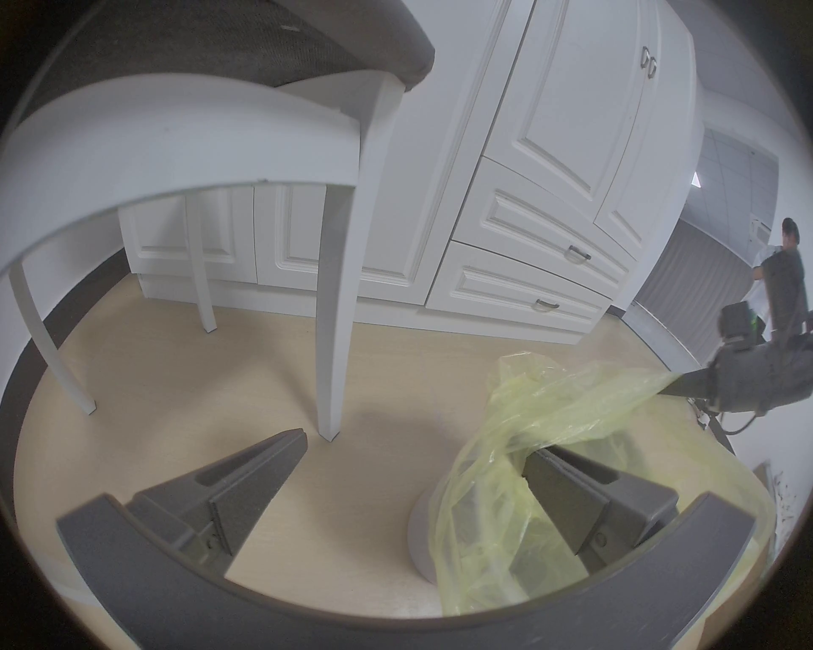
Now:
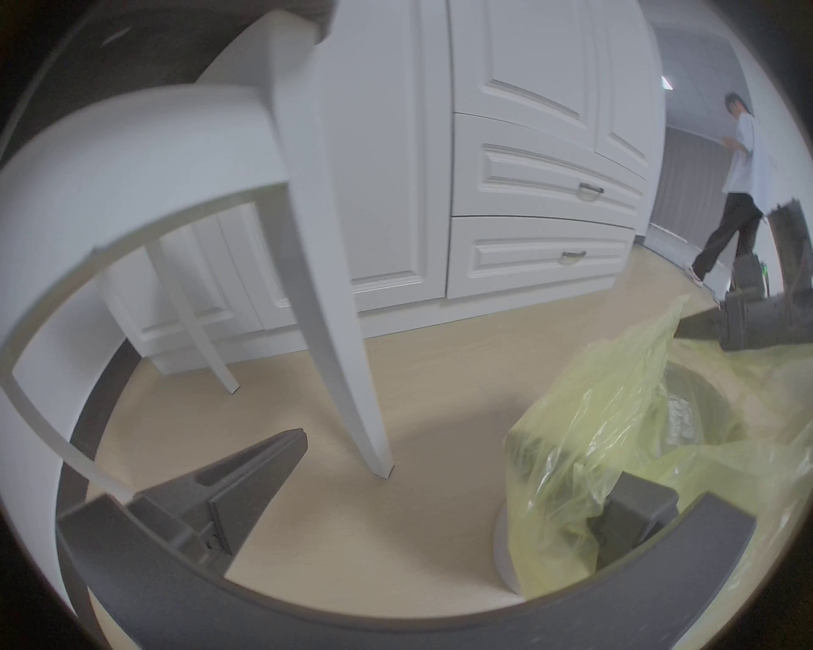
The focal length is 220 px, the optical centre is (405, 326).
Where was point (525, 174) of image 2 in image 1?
[523, 223]
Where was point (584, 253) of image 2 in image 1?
[557, 306]
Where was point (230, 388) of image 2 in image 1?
[208, 327]
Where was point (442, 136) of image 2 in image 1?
[465, 172]
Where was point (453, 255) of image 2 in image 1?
[442, 272]
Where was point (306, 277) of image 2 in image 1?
[342, 245]
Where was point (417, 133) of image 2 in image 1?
[445, 163]
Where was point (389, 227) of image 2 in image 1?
[396, 231]
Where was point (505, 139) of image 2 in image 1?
[516, 190]
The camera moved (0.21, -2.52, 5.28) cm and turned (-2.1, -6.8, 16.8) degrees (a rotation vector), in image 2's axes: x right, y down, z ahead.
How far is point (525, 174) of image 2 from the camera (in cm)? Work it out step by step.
In image 1: (523, 223)
Lens distortion: too large to triangulate
Estimated depth ≈ 35.1 cm
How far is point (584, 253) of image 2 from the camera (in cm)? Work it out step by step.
In image 1: (557, 306)
Lens distortion: too large to triangulate
Estimated depth ≈ 51.5 cm
